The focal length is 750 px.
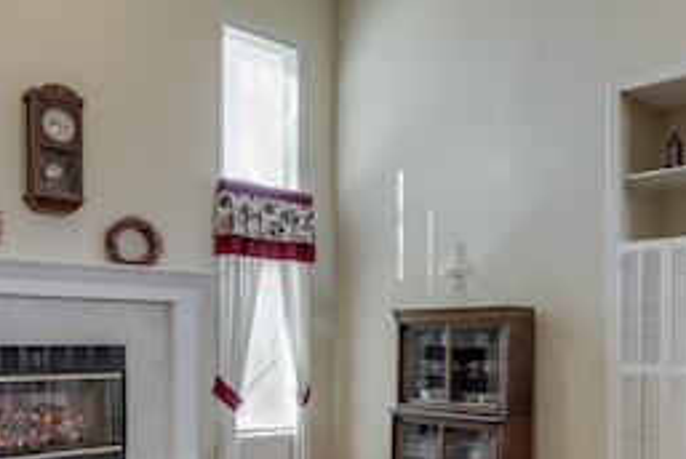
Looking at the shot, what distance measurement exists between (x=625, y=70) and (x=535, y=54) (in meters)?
0.65

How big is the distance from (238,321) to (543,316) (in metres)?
2.17

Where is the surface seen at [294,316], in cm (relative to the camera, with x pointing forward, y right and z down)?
(581, -38, 70)

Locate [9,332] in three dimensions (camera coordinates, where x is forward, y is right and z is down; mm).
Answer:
(4387, -1983, 627)

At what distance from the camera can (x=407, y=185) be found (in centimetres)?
574

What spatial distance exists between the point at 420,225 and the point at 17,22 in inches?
115

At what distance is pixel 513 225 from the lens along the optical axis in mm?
5000

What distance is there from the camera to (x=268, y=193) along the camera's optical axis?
18.8 feet

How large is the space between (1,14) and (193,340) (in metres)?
2.28

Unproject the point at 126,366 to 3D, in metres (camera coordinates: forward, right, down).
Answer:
(4.86, -1.43, 0.93)

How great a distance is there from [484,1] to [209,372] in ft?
10.4

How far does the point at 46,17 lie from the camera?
4879 millimetres

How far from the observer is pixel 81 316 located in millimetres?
4708

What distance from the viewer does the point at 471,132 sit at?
5.35m

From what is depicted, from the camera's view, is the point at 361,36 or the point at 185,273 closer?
the point at 185,273

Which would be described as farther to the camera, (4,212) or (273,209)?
(273,209)

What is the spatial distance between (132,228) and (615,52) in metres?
3.18

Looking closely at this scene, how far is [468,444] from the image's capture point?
4.76 metres

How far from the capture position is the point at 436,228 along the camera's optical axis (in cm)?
550

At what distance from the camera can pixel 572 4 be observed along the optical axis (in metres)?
4.87
